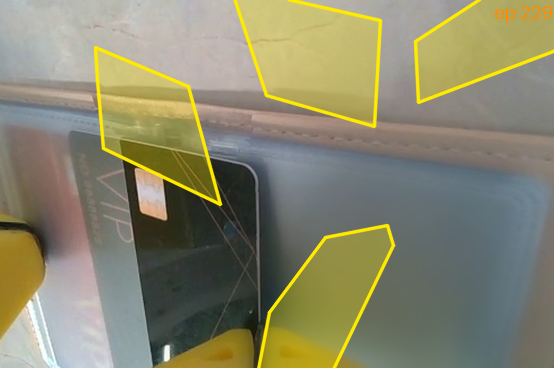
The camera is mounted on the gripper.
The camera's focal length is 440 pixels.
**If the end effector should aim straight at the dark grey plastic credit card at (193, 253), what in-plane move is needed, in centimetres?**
left by 1.5 centimetres, up by 1.3 centimetres

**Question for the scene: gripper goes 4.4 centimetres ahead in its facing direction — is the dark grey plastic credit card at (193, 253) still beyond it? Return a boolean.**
false

